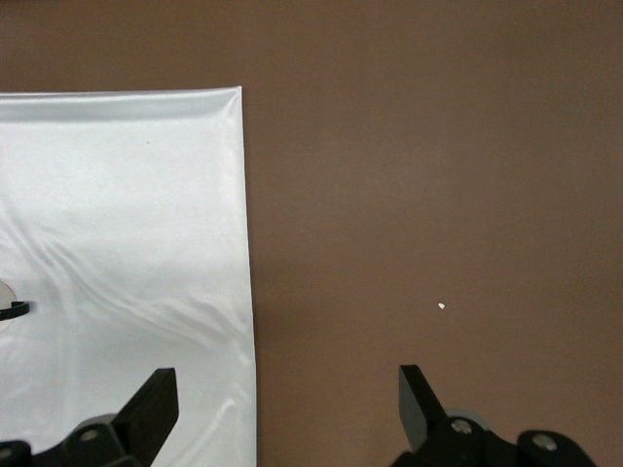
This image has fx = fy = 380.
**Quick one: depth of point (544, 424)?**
about 60.8 centimetres

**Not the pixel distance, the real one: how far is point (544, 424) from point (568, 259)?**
about 27.3 centimetres

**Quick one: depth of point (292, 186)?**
about 58.6 centimetres

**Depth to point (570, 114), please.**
about 58.6 centimetres

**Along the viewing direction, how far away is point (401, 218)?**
about 59.0 centimetres

